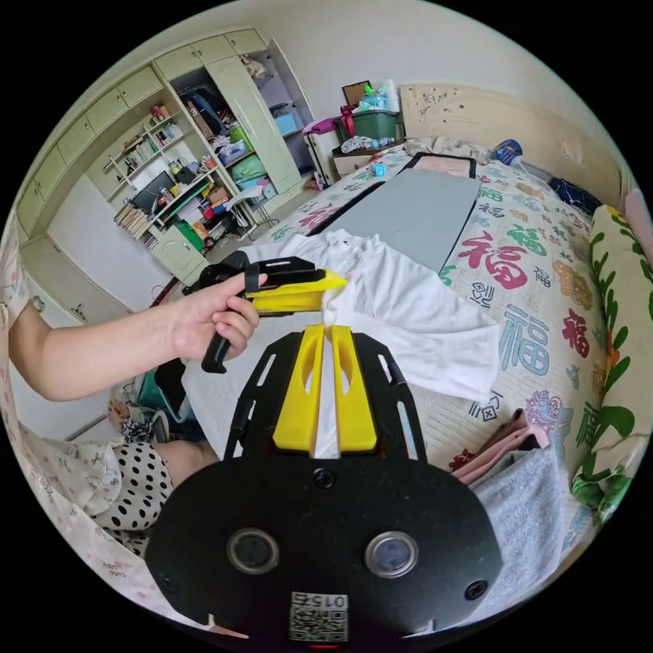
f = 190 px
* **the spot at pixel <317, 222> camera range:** 1068 millimetres
